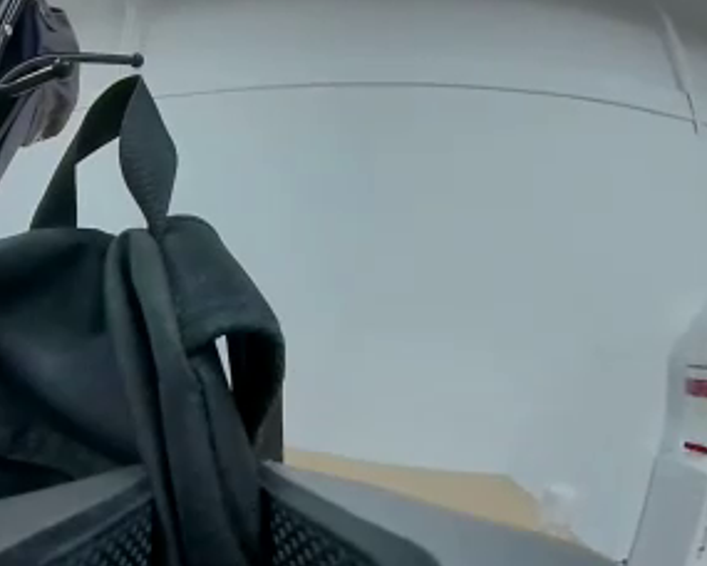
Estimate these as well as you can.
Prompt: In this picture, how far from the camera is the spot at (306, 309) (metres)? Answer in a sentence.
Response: The estimated depth of the spot at (306, 309) from the camera is 1.27 m.

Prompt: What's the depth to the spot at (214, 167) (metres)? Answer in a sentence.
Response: The distance from the camera to the spot at (214, 167) comes out to 1.33 m.

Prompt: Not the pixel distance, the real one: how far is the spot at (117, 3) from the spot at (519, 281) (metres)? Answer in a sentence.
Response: The spot at (519, 281) lies at a distance from the spot at (117, 3) of about 2.24 m.

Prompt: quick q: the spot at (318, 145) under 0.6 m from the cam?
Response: no

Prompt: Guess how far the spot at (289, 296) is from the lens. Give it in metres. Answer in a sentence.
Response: The scene depth at the spot at (289, 296) is 1.27 m.

